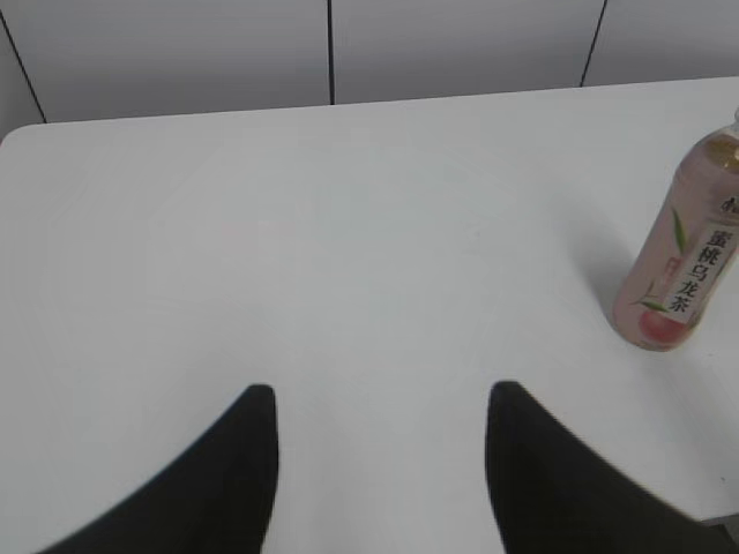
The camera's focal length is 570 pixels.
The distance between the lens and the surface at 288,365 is 17.3 inches.
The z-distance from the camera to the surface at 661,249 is 16.3 inches.
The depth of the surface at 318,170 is 24.6 inches.
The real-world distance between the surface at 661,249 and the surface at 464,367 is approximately 6.5 inches.
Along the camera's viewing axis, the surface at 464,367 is 17.3 inches out.
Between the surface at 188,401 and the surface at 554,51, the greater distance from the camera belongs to the surface at 554,51.
